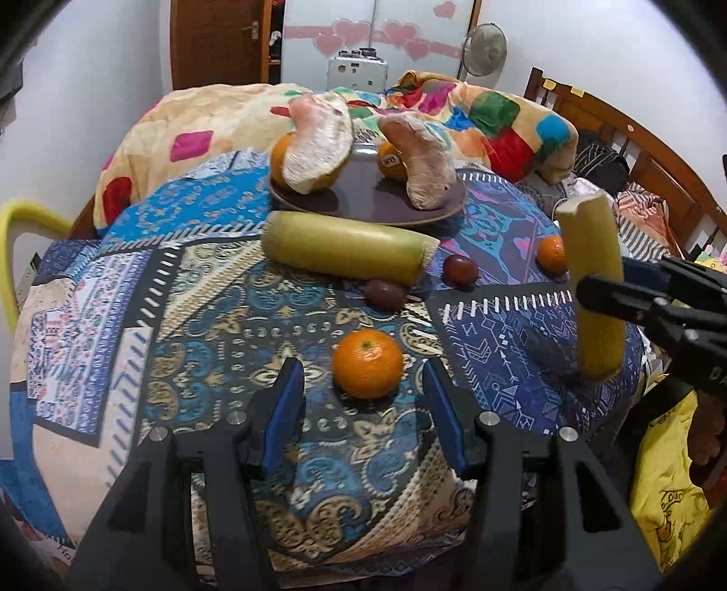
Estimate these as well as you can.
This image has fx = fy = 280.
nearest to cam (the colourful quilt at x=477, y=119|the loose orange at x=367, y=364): the loose orange
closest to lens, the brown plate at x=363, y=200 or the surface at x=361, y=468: the surface at x=361, y=468
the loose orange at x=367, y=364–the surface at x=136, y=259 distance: 0.218 m
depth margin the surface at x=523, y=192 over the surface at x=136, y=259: 0.432 m
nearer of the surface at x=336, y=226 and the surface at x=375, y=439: the surface at x=375, y=439
